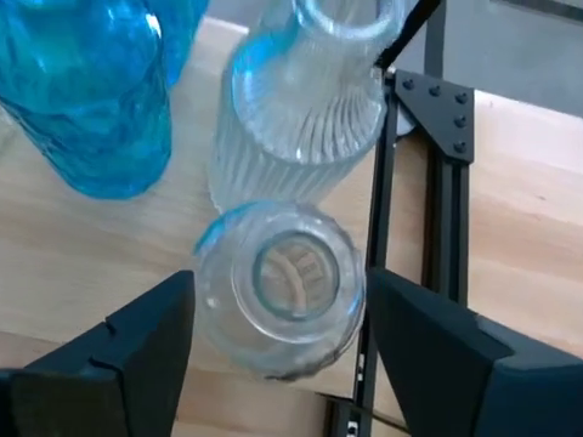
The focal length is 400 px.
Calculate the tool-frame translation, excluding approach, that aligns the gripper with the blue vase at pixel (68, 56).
left: 6.9 centimeters / up: 6.1 centimeters
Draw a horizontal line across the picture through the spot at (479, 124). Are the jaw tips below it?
yes
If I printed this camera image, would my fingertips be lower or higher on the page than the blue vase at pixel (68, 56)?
lower
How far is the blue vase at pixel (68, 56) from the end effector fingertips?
10.3 centimeters
